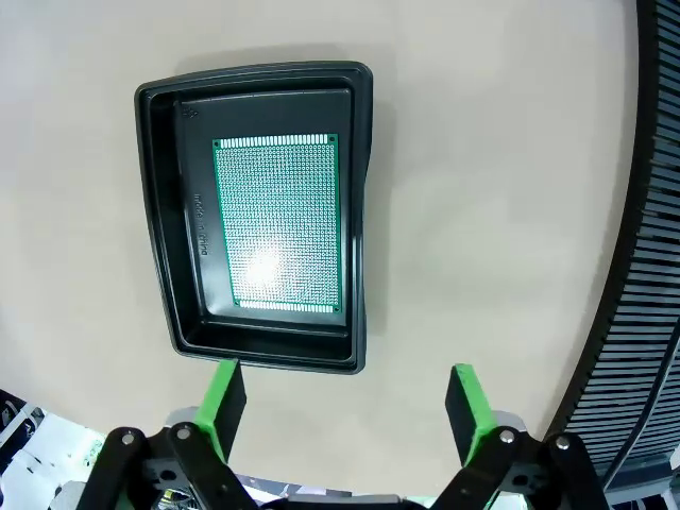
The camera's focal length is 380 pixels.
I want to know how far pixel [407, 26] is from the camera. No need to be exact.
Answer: 0.18 metres
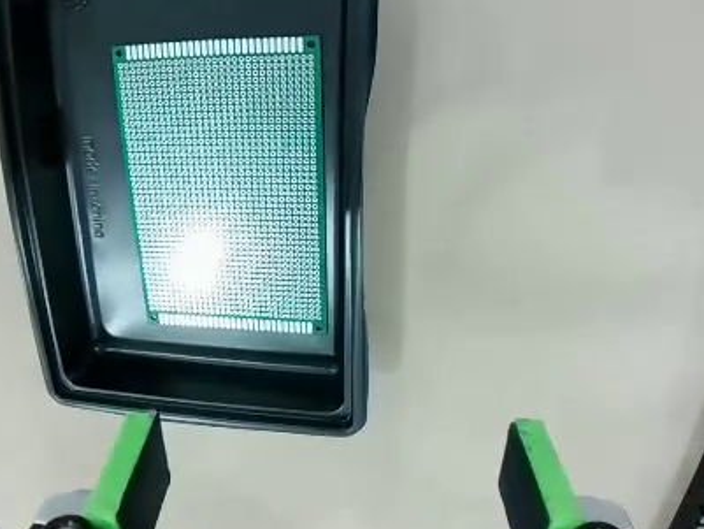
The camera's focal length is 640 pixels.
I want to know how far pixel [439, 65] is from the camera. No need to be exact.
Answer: 0.21 metres
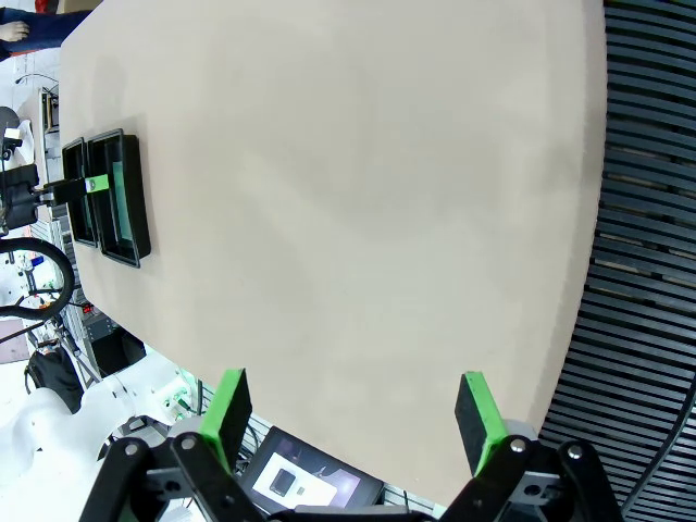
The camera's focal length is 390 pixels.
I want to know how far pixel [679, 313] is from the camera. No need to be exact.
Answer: 0.16 metres
